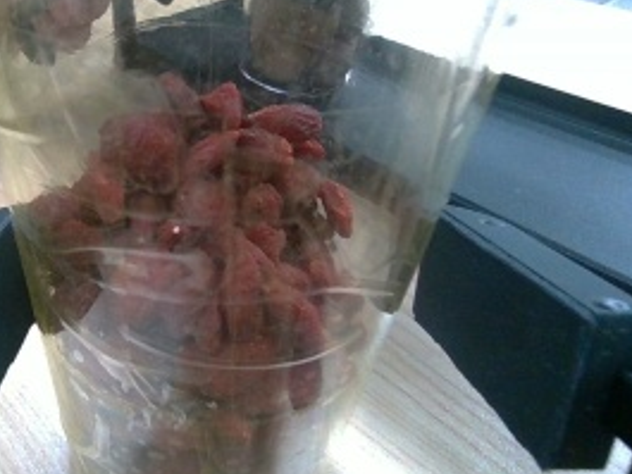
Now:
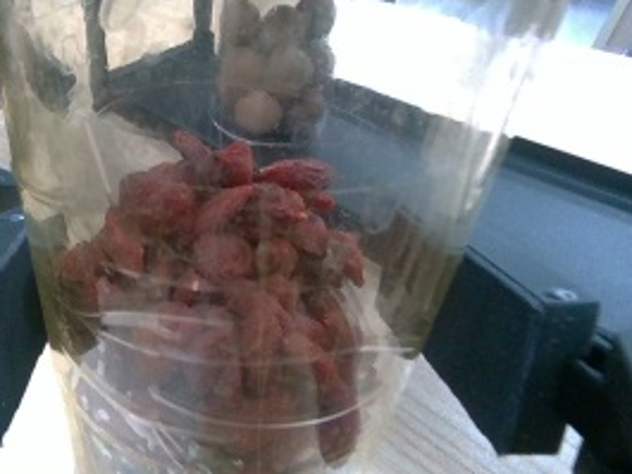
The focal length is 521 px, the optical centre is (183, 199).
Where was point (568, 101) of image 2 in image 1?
out of view
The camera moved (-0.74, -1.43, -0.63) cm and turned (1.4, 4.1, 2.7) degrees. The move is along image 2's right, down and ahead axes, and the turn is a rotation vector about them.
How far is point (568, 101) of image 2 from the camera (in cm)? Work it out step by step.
Match in image 1: out of view, so can't triangulate
Estimated depth: about 33.4 cm
